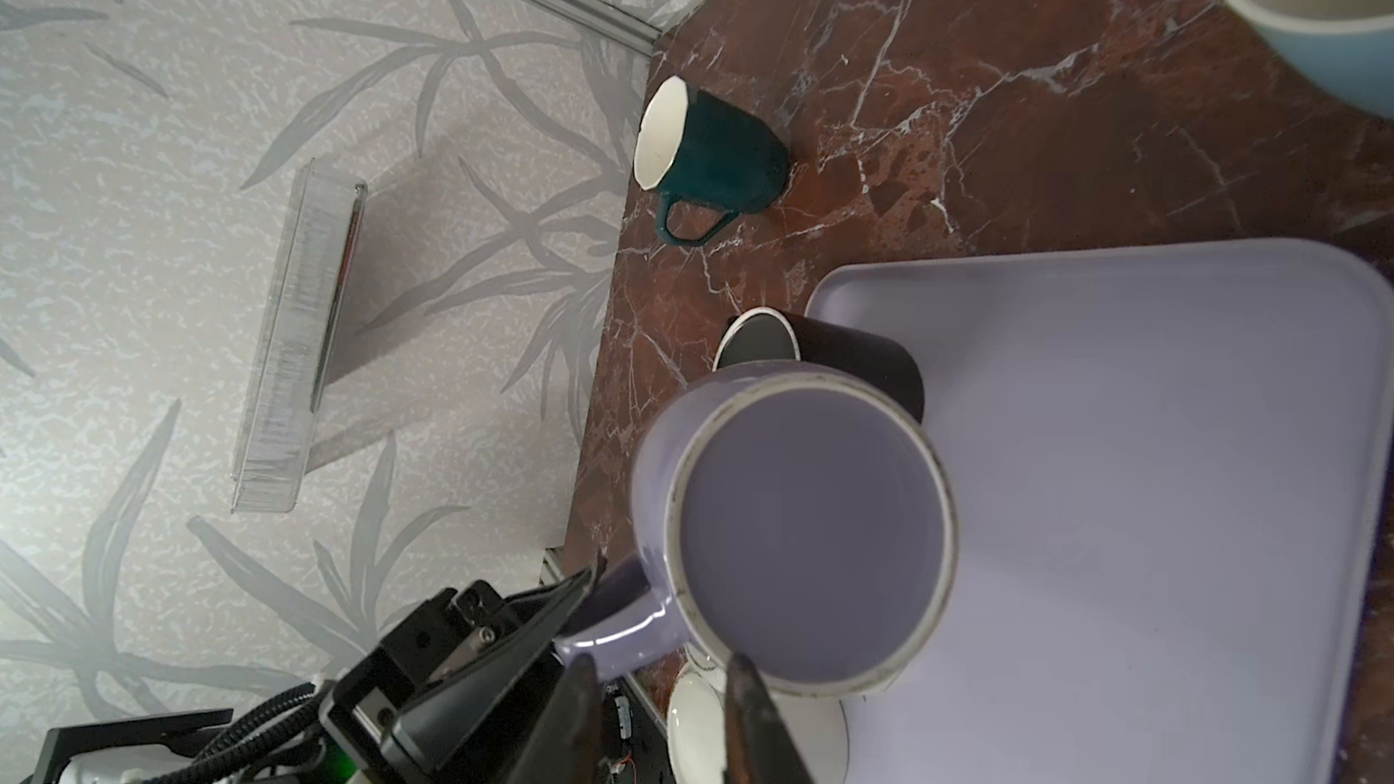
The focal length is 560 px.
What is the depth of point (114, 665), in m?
0.641
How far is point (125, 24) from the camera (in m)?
0.590
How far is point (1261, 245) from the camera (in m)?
0.205
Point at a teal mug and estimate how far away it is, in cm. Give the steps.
Position in the image: (709, 156)
Edges: (637, 142), (765, 207)
Span in pixels = sqrt((765 - 637)^2 + (207 - 142)^2) = 144 px
Actual span ≈ 12.1 cm
Distance from the camera = focal length * actual span / span in pixels = 560 * 12.1 / 144 = 47.1 cm
